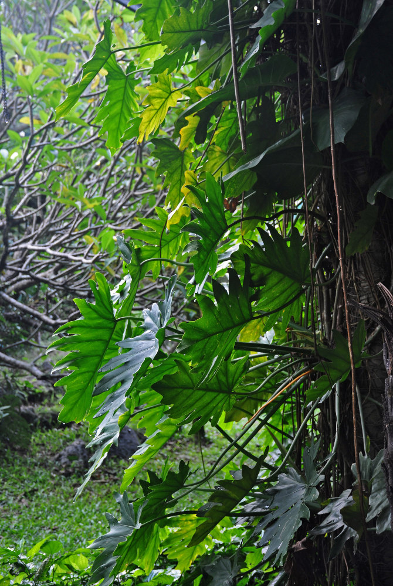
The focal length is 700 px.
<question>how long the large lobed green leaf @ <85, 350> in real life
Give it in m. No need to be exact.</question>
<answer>approx. 0.4 m</answer>
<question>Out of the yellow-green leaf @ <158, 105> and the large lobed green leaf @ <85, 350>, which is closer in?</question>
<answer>the large lobed green leaf</answer>
